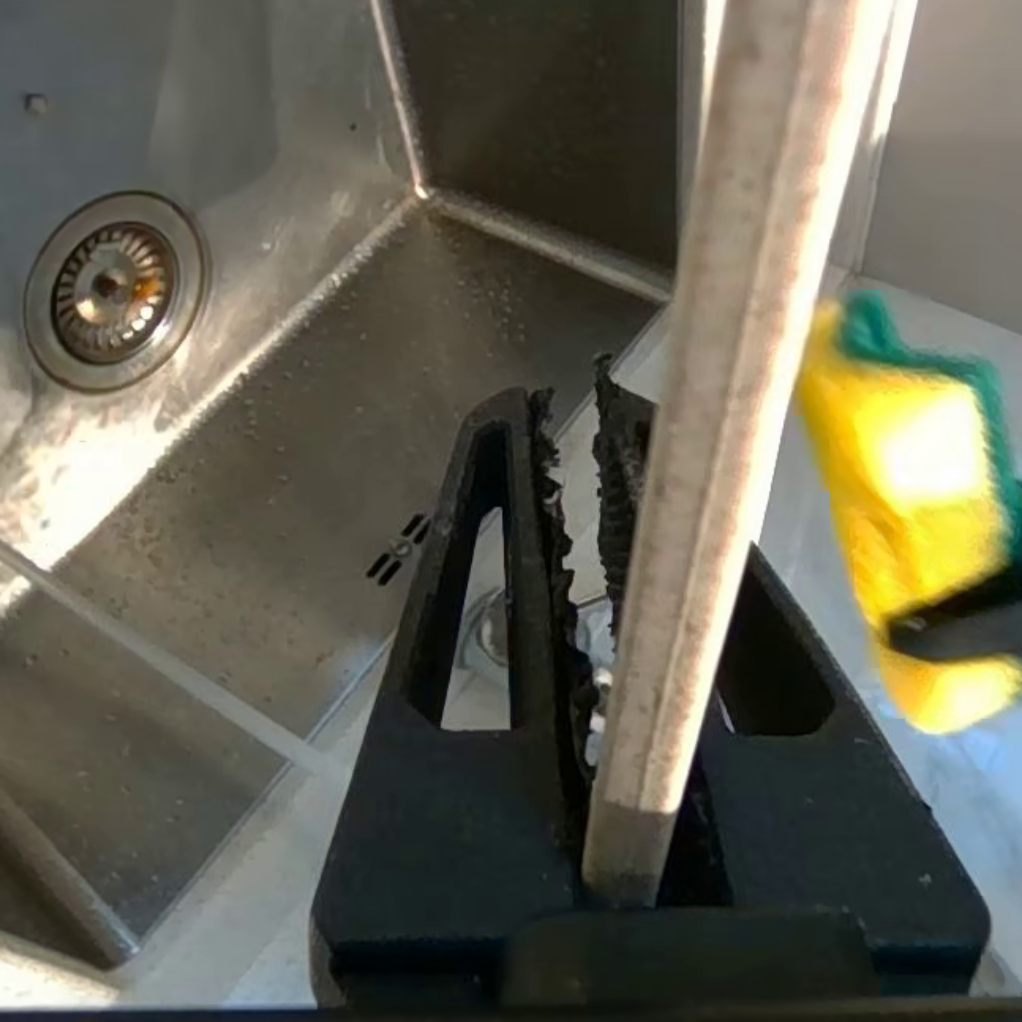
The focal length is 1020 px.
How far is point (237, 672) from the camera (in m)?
0.55
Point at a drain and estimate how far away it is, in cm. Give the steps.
Position in the image: (120, 266)
Endpoints: (50, 375), (177, 210)
Size in the image = √((177 - 50)² + (375 - 210)²) = 208 px
Actual size ≈ 11.4 cm
Distance = focal length · actual size / size in the image = 1020 · 11.4 / 208 = 55.9 cm
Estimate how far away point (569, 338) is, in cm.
65.4
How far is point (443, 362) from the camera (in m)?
0.65
